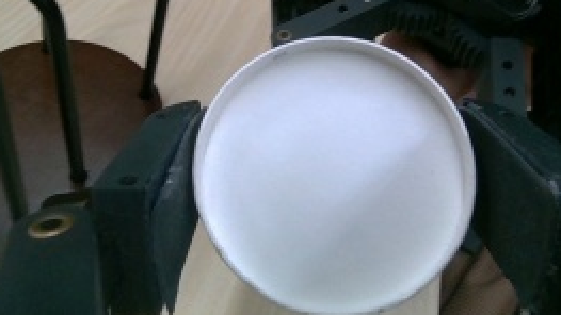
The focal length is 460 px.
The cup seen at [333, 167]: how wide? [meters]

0.050 meters

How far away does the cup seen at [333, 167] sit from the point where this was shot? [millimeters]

84 millimeters

